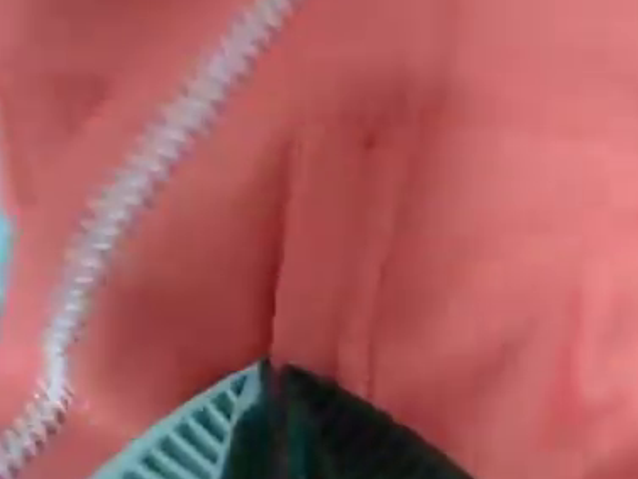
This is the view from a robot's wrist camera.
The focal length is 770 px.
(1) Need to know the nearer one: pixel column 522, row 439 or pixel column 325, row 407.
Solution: Of pixel column 522, row 439 and pixel column 325, row 407, the shallower in depth is pixel column 325, row 407.
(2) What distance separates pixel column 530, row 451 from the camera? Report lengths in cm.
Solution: Pixel column 530, row 451 is at a depth of 14.2 cm.
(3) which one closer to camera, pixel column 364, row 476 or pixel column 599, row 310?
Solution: Of pixel column 364, row 476 and pixel column 599, row 310, the one in front from the camera's view is pixel column 364, row 476.
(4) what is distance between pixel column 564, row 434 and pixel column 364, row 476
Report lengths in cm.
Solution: Measured point to point, pixel column 564, row 434 and pixel column 364, row 476 are 5.8 cm apart.
